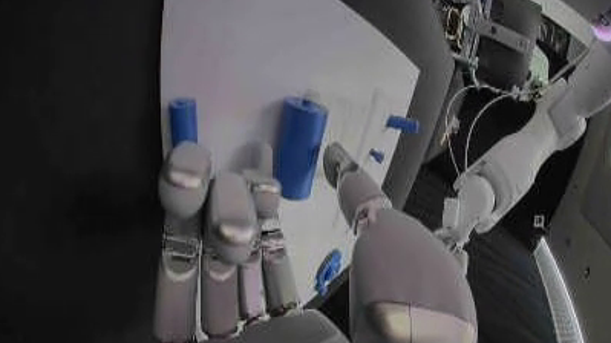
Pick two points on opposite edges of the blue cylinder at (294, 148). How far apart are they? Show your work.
True size ≈ 3.2 cm
Edge pixels: (277, 145), (317, 153)
Size in pixels = √((317 − 277)² + (153 − 145)²) = 41 px
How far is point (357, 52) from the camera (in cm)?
18.8
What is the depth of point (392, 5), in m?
0.198
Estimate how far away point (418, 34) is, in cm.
27.1
